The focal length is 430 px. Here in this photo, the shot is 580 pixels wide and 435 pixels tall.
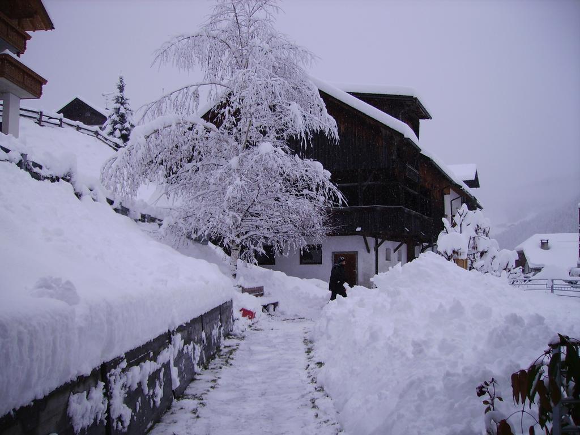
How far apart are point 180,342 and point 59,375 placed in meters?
2.91

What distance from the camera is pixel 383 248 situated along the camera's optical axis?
22.0 m

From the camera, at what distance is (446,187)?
29.1 m

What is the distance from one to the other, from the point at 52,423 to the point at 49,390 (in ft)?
0.85

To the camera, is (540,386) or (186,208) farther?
(186,208)

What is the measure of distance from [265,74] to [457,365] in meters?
10.9

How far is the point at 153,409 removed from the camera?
4.45m

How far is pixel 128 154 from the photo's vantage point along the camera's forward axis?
12.1 metres

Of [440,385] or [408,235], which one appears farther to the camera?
[408,235]

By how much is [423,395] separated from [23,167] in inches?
209

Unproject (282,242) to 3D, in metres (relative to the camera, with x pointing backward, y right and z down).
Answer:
(-15.10, -0.25, 0.88)

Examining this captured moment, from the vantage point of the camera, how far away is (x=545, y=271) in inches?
904

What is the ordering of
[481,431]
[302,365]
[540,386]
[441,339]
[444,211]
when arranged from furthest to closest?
[444,211]
[302,365]
[441,339]
[481,431]
[540,386]

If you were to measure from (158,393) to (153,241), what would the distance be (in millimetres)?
3835

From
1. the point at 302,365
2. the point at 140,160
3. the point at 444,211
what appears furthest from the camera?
the point at 444,211

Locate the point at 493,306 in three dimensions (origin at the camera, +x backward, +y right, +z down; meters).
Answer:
(-5.80, 2.72, 1.19)

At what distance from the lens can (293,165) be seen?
1359 centimetres

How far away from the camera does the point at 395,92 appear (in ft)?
69.0

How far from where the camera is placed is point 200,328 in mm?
6562

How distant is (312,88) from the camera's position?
1407cm

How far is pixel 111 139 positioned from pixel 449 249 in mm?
28508

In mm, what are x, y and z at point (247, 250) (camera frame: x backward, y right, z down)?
(-15039, -1461, 1127)

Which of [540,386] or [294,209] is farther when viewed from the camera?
[294,209]
